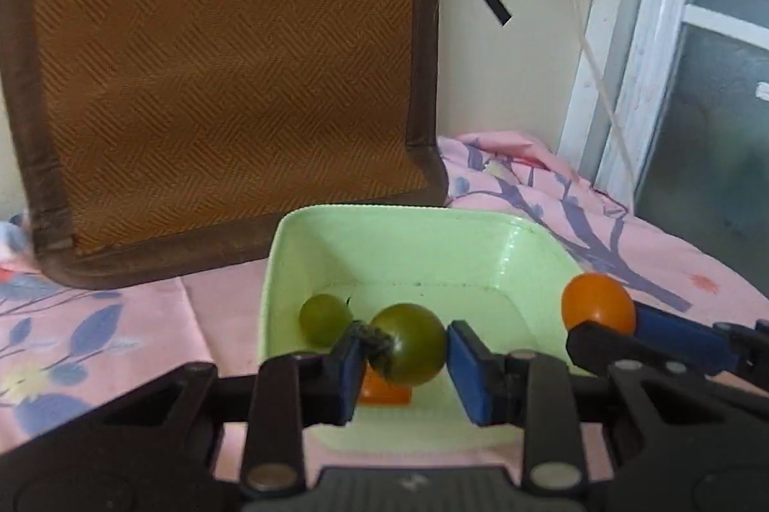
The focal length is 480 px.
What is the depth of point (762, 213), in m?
0.448
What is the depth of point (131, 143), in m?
0.323
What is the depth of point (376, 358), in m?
0.140
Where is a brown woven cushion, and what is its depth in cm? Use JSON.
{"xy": [216, 18], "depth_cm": 31.9}
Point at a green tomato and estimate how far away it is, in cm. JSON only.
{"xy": [414, 355], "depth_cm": 13.8}
